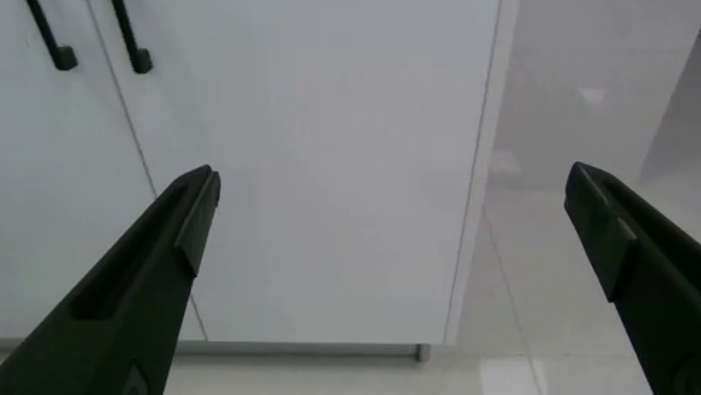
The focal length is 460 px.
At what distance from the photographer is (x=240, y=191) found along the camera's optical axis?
22.38 inches

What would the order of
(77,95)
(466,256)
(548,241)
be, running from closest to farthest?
(77,95)
(466,256)
(548,241)

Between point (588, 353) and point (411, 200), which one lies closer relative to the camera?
point (411, 200)

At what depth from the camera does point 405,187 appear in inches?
21.84

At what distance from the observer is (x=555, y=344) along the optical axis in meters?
0.826

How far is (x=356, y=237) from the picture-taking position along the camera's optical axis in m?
0.607

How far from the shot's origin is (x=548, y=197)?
3.617ft

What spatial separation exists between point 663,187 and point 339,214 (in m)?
1.032

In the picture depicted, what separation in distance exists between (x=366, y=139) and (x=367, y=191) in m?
0.074

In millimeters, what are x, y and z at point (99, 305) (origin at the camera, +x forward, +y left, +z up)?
(83, 45, -19)

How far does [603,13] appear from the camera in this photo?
3.094 feet

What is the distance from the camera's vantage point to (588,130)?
3.666ft

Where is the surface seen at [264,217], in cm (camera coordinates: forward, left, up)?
(59.3, 11.1, -2.6)

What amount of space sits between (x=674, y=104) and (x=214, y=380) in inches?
61.95

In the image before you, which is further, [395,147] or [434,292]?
[434,292]

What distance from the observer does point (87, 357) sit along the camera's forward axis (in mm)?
70

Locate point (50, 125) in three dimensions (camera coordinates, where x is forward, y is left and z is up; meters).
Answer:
(0.521, 0.338, 0.081)

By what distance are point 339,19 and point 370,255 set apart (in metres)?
0.318

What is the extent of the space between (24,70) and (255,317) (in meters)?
0.446

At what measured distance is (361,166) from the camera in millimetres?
539

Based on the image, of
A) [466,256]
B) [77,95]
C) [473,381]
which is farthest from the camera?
[473,381]

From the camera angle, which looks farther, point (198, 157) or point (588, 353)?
point (588, 353)

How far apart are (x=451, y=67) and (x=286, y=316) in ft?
1.488
